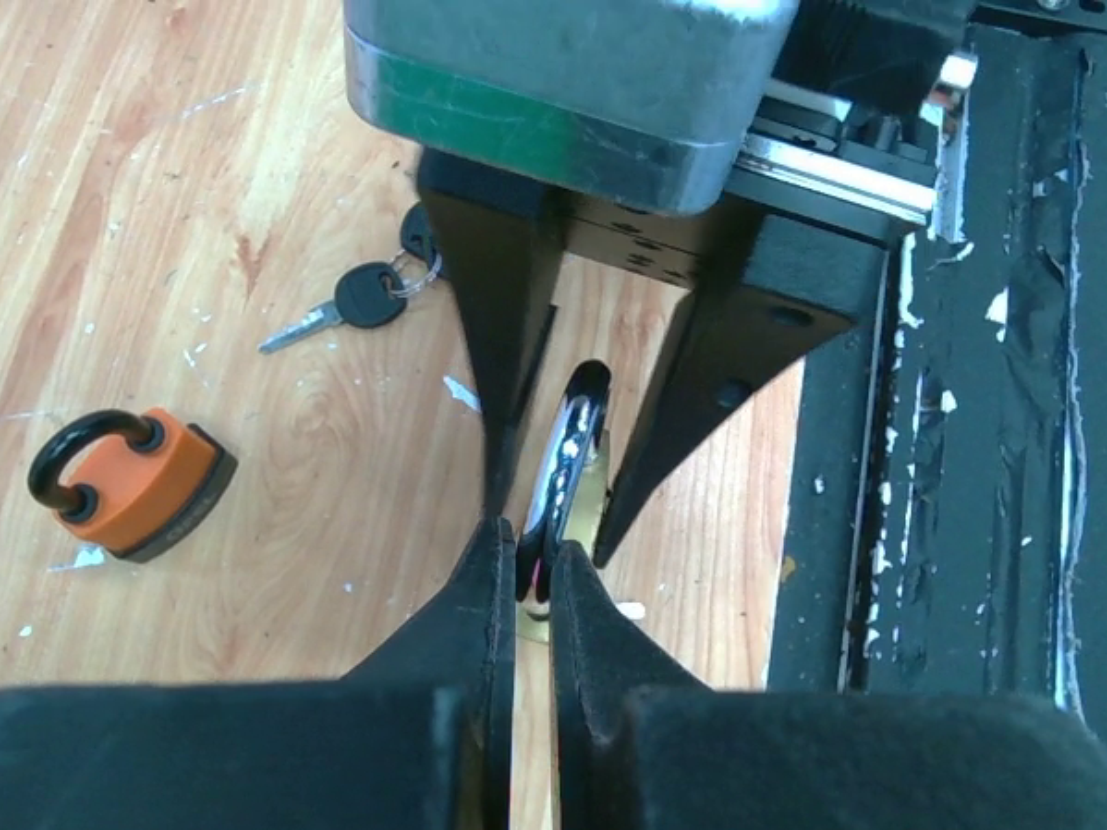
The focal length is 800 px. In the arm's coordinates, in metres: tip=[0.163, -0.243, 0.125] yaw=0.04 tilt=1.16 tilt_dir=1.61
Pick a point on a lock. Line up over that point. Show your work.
Lock: at (137, 498)
Spot straight below the gripper: (542, 551)
Gap right in the picture ≈ -0.115 m
Gap up in the picture ≈ 0.024 m
Picture right, in the arm's axes = (cos(yaw), sin(yaw)) = (cos(0.04), sin(0.04)) = (0.999, 0.040)
Picture up, in the arm's axes = (-sin(yaw), cos(yaw)) = (-0.040, 0.999)
Move = gap right · picture right + gap up · picture up = -0.115 · (0.999, 0.040) + 0.024 · (-0.040, 0.999) = (-0.116, 0.019) m
New position = tip + move = (0.163, -0.243) + (-0.116, 0.019) = (0.047, -0.224) m
Length of the move = √((-0.116)² + 0.019²) = 0.118 m
Lined up before the move (within 0.02 m)? 0.118 ≥ 0.02, so no
